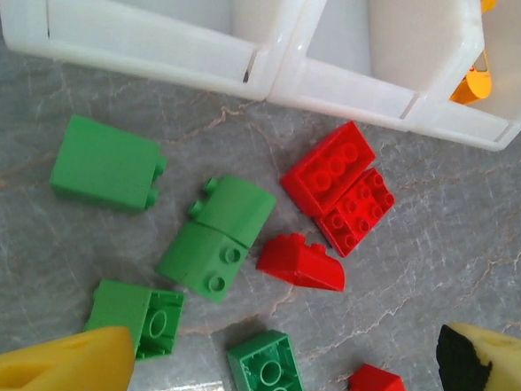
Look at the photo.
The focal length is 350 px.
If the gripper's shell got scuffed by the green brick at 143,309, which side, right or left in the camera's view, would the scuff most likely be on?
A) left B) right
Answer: A
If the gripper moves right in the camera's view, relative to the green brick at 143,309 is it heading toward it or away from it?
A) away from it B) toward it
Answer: A
